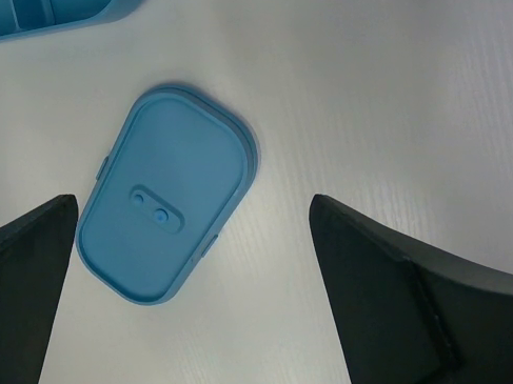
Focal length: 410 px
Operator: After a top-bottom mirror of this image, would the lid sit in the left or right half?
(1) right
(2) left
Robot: 2
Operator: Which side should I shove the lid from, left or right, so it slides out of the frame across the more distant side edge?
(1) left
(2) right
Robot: 1
